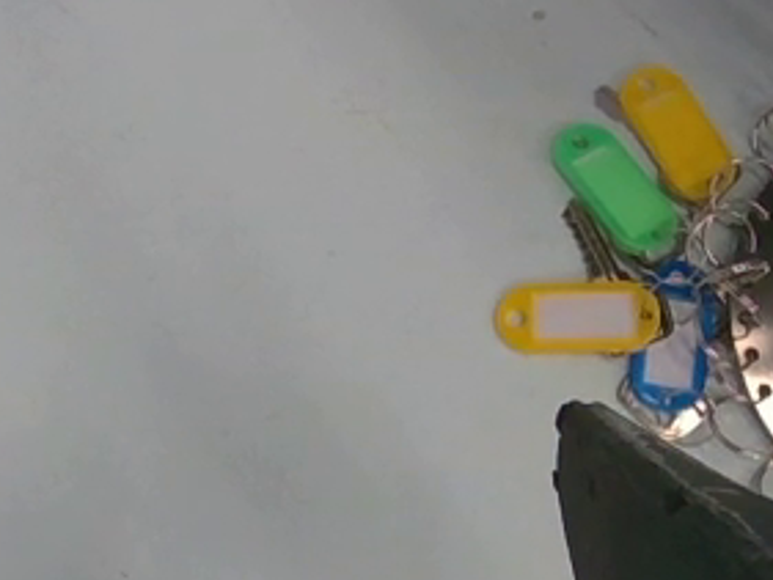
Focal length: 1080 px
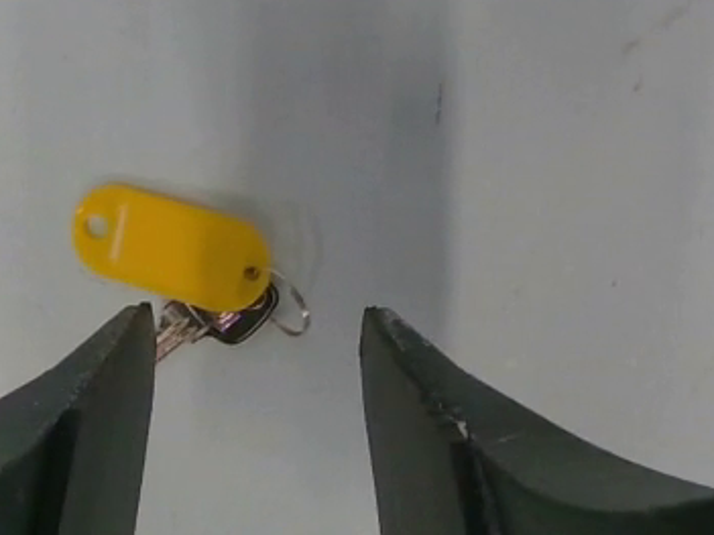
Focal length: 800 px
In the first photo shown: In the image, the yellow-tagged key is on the right.
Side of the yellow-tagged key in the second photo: left.
